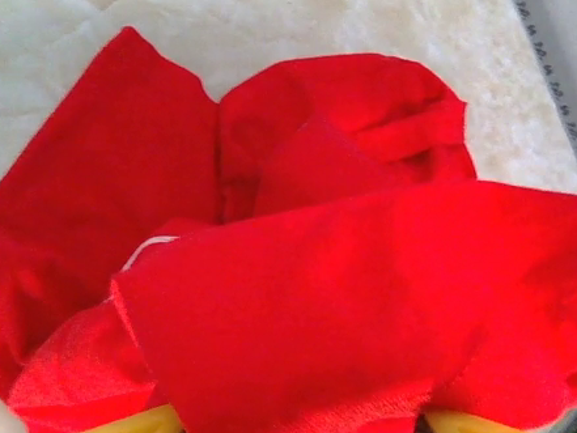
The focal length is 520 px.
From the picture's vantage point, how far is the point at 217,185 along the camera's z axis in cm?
33.9

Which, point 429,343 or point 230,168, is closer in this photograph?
point 429,343

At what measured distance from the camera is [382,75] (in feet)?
1.47

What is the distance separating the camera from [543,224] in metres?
0.10

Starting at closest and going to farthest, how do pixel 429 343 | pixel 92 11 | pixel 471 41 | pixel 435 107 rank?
pixel 429 343
pixel 92 11
pixel 435 107
pixel 471 41

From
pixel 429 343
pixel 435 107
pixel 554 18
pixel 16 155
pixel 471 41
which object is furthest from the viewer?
pixel 554 18

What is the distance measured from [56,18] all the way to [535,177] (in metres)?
0.48

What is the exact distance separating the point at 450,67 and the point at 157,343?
504 millimetres

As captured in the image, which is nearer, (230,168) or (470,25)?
(230,168)

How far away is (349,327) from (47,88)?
0.28 metres

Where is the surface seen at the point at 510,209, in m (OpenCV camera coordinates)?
(0.044, -0.001, 0.101)

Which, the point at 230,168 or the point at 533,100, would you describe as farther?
the point at 533,100

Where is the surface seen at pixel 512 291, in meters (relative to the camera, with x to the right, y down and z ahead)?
(0.042, 0.014, 0.094)

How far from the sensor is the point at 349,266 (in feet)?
0.31

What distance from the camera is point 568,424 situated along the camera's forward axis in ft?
1.55

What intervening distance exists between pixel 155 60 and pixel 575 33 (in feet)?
1.89

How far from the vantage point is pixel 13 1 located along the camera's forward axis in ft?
1.01

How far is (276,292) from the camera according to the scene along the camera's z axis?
91 mm

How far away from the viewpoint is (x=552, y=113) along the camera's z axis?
0.61 m

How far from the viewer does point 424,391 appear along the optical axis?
80mm

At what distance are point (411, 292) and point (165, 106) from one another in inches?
10.92

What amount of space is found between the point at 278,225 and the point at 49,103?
254mm

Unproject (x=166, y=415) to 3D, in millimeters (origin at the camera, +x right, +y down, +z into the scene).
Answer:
(-20, 33, 83)
